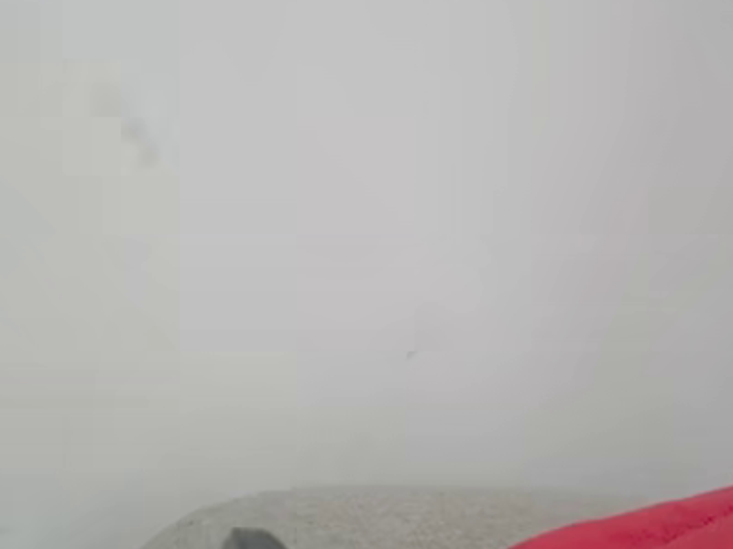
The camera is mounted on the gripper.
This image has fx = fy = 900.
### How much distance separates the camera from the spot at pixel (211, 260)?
~427 millimeters

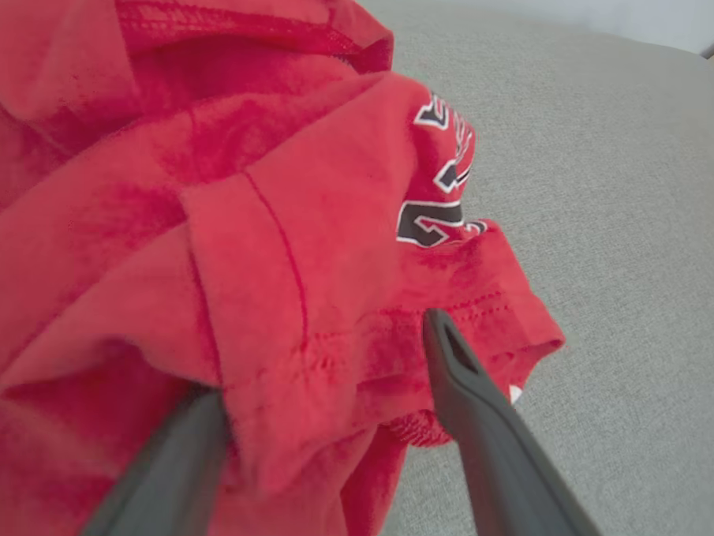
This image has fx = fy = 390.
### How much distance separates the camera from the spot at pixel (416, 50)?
~263 millimeters

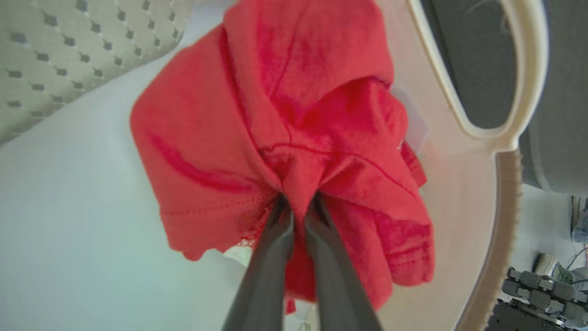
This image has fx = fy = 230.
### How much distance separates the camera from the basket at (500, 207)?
~114 millimeters

